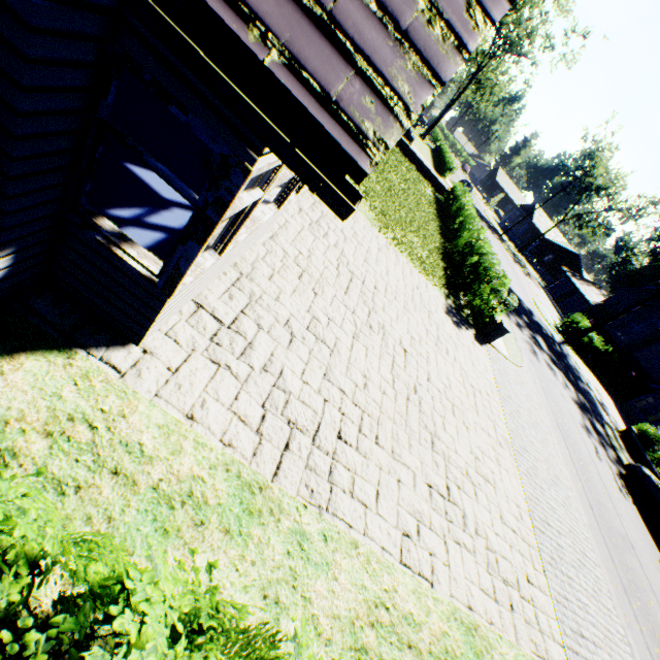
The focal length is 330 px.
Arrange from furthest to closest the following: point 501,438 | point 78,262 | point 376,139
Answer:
point 501,438, point 78,262, point 376,139

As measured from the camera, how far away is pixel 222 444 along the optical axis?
3840mm

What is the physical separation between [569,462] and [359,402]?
10.8m

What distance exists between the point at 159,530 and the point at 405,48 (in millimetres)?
4114

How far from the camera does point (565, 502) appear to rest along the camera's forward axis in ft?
31.4

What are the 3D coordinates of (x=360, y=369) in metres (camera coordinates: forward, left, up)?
(6.52, -0.60, -0.78)

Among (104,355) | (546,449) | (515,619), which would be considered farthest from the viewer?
(546,449)

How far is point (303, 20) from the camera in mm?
1640

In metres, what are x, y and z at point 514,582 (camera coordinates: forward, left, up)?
(6.06, -3.38, -4.63)

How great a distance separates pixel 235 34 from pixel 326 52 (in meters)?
0.45

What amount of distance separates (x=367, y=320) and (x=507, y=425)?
5962mm

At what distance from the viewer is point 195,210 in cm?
272

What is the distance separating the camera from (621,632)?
301 inches

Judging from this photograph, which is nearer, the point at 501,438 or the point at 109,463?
the point at 109,463

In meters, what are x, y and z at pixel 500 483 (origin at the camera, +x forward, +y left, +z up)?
(7.79, -4.03, -3.61)

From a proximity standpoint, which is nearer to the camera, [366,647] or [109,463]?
[109,463]

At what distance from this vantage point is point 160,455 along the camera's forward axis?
3355mm

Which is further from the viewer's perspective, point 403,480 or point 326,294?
point 326,294

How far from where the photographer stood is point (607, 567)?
915 centimetres

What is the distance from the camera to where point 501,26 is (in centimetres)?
4119

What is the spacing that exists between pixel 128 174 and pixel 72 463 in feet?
14.5

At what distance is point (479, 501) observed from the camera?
22.1ft

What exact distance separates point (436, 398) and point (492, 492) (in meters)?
2.29
